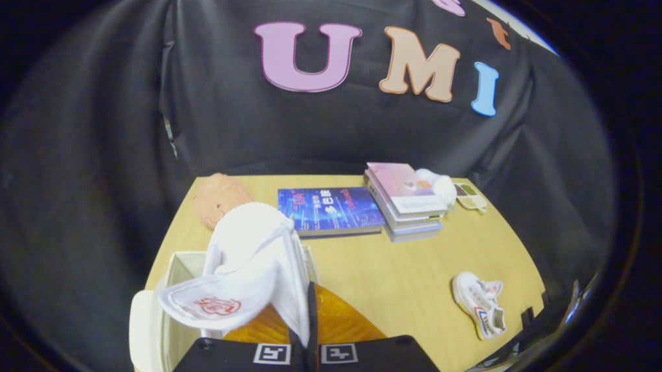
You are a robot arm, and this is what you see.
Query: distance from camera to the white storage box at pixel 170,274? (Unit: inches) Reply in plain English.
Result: From where the picture was taken, the white storage box at pixel 170,274 is about 7.3in away.
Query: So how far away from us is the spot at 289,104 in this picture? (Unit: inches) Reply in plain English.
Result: The camera sees the spot at 289,104 at a depth of 25.7in.
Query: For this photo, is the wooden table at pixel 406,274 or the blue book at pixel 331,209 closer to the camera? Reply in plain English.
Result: Comparing the wooden table at pixel 406,274 and the blue book at pixel 331,209, the smaller distance from the camera belongs to the wooden table.
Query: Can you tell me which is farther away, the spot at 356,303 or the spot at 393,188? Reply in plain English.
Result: Of the pair the spot at 356,303 and the spot at 393,188, the one farther out is the spot at 393,188.
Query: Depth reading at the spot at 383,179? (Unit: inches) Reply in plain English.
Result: The z-distance from the camera to the spot at 383,179 is 23.5in.
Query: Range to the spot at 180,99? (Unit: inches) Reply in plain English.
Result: The camera is separated from the spot at 180,99 by 20.8in.
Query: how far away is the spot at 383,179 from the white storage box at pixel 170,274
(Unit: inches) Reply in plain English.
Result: The distance from the white storage box at pixel 170,274 to the spot at 383,179 is 21.8in.
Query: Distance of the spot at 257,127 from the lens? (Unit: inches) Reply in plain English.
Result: The depth of the spot at 257,127 is 26.7in.
